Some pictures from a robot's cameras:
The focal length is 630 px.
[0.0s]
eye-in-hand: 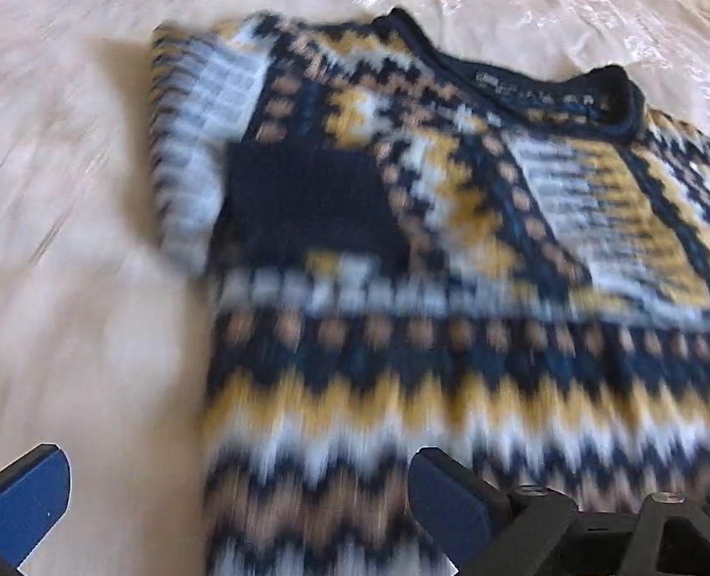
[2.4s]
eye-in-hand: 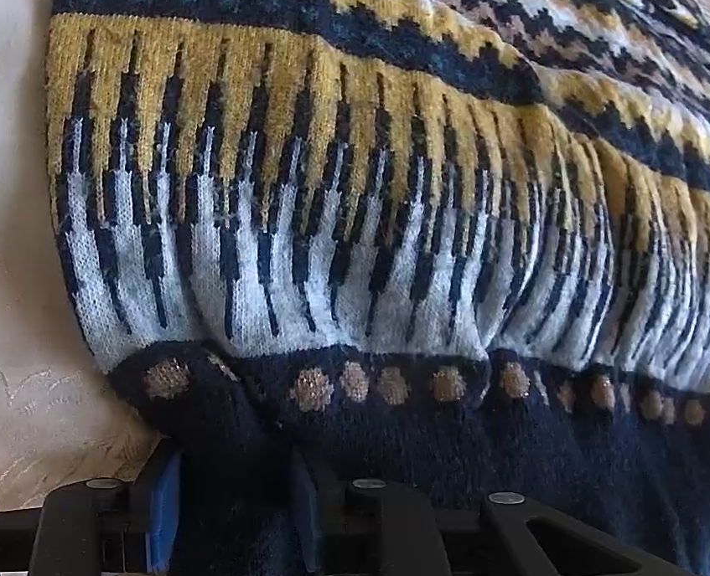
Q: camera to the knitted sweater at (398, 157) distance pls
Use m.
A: around 0.163 m
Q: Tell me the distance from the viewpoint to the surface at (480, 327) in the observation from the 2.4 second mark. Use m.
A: around 0.182 m
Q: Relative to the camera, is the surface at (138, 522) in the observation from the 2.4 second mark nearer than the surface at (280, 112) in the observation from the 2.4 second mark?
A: yep
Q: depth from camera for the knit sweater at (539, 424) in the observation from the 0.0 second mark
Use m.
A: around 0.217 m
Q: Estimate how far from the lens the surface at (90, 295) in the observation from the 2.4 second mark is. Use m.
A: around 0.129 m
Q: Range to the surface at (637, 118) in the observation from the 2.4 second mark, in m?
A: around 0.233 m
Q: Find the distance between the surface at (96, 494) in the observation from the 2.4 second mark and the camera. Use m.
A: around 0.092 m
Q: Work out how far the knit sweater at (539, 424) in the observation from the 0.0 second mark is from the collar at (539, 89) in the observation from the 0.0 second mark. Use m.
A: around 0.255 m
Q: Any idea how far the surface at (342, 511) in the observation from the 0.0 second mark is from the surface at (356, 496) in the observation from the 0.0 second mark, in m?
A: around 0.007 m
